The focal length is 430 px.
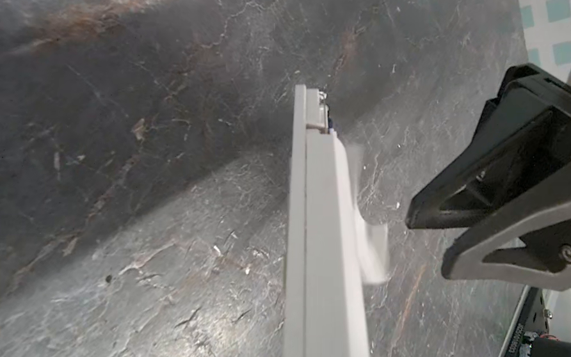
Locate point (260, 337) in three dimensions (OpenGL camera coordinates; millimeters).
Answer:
(-10, -71, -214)

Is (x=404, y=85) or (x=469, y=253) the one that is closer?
(x=469, y=253)

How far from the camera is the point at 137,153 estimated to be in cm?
17.4

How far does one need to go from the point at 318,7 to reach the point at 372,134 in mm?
86

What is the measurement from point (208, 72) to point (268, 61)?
0.04m

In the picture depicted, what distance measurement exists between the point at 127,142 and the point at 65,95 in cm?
2.6

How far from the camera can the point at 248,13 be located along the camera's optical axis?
21.5 cm

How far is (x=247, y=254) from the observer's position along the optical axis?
209 millimetres

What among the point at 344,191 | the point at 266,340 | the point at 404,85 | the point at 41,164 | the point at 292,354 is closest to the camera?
the point at 292,354

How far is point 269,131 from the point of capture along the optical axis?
0.22 meters

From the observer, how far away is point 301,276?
94 mm

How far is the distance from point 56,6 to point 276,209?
0.12 metres

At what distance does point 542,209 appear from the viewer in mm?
152

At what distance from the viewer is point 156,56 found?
0.18 meters

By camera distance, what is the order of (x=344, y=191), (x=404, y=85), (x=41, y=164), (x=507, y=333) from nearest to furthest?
(x=344, y=191) < (x=41, y=164) < (x=404, y=85) < (x=507, y=333)

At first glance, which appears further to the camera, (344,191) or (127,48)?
(127,48)

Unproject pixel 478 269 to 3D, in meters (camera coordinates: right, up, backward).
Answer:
(0.077, -0.033, -0.164)

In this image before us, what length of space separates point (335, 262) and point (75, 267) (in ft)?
0.34

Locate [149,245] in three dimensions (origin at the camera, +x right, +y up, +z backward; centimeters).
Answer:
(-5.2, -2.4, -17.7)

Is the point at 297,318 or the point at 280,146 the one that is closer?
the point at 297,318

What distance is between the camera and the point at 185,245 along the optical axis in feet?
0.61

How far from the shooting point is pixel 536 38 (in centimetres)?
59.4
